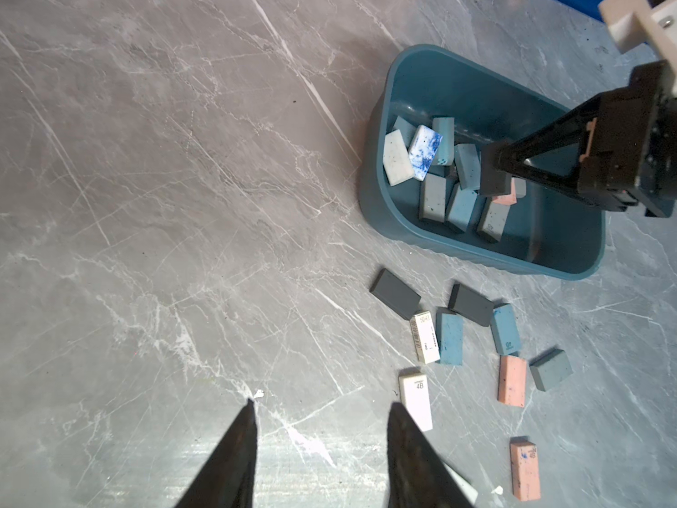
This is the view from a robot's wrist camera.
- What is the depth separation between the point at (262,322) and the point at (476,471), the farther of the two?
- 4.8 cm.
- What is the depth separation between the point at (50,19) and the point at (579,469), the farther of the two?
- 11.3 cm.
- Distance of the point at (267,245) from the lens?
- 26.2 cm.
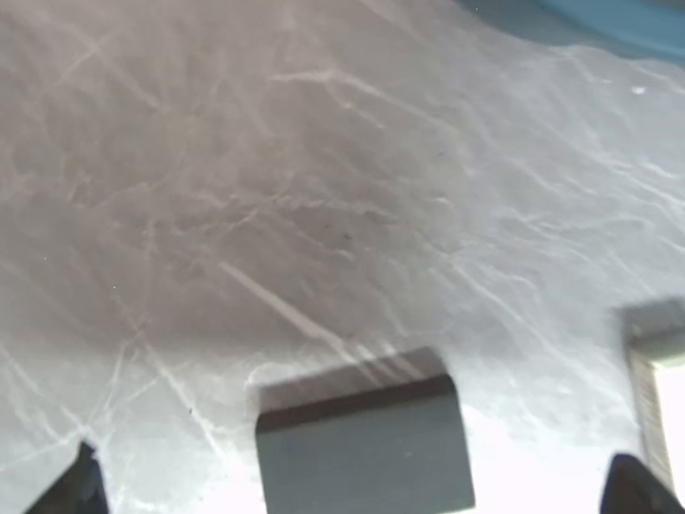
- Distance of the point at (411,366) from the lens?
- 15.2 cm.
